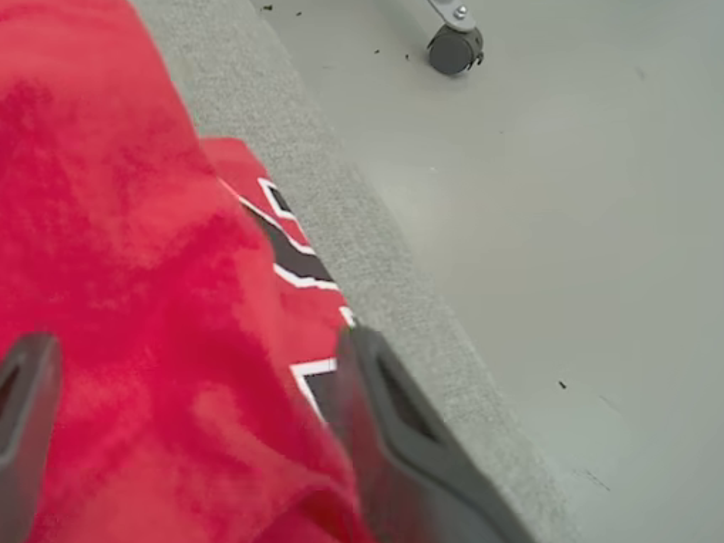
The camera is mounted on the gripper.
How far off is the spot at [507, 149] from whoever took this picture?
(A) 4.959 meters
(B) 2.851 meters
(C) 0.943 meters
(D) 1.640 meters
(C)
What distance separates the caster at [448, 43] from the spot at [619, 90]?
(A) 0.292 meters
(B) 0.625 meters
(A)
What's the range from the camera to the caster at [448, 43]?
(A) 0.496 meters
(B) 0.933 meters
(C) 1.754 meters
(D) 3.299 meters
(B)
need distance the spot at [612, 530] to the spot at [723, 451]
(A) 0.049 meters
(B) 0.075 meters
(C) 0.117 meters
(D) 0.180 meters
(D)
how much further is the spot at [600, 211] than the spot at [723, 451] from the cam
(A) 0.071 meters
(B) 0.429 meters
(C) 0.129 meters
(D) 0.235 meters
(C)
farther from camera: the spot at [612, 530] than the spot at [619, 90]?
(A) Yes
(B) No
(B)
